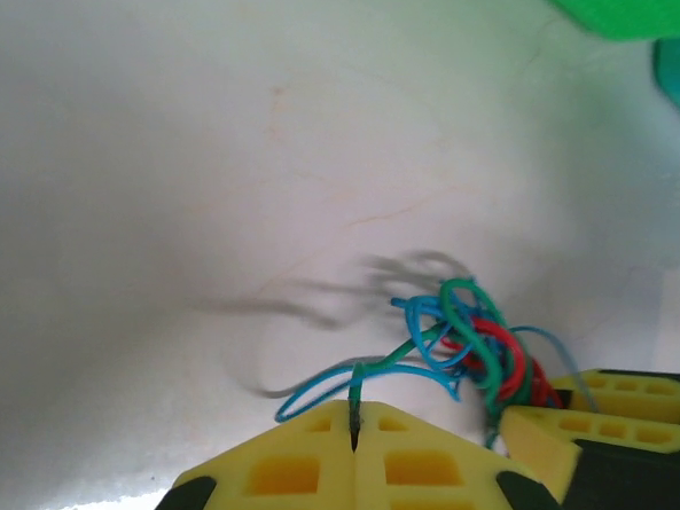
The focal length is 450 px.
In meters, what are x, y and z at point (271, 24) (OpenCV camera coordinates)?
(-0.019, -0.063, 0.123)

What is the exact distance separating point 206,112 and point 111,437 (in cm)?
8.1

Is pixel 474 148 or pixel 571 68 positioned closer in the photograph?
pixel 474 148

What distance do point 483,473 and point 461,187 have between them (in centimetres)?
12.9

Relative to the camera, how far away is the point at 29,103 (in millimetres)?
92

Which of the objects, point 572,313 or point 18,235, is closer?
point 18,235

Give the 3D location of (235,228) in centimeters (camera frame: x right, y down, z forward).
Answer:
(-2.8, -0.7, 12.0)

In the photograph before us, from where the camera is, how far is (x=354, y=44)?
0.141 metres

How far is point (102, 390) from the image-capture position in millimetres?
102

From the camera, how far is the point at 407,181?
0.518ft

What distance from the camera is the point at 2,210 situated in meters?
0.090

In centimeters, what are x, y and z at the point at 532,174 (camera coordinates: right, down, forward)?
(8.9, -3.7, 20.7)

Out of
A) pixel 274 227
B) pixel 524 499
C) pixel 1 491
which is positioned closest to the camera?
pixel 524 499

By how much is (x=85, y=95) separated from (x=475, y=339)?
0.136 metres

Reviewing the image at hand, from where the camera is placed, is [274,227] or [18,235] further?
[274,227]

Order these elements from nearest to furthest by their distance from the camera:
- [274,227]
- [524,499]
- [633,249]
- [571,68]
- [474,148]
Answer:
[524,499]
[274,227]
[474,148]
[571,68]
[633,249]

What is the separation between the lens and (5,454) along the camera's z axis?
0.091 m

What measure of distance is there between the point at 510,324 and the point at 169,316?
151 millimetres

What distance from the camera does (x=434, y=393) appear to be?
17.1cm

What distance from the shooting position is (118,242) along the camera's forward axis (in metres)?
0.103

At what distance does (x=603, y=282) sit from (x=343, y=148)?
20.1cm

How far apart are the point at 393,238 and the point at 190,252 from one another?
70 mm

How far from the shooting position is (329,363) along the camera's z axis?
140 mm
